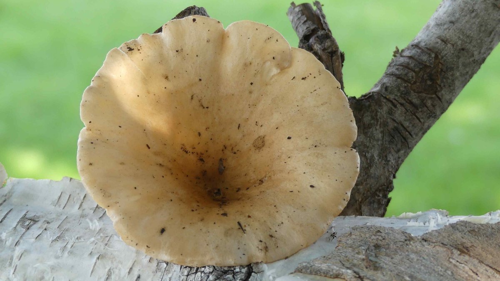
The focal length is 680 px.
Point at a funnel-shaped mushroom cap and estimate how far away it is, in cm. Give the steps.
Pixel: (217, 144)
Opposite edges: (81, 118), (357, 172)
Size in pixels = sqrt((357 - 81)^2 + (172 - 118)^2) = 281 px
Actual size: about 9.8 cm
Distance = focal length * actual size / size in pixels = 680 * 9.8 / 281 = 23.7 cm
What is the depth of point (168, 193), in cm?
22.9
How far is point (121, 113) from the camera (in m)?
0.233
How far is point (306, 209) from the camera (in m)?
0.228
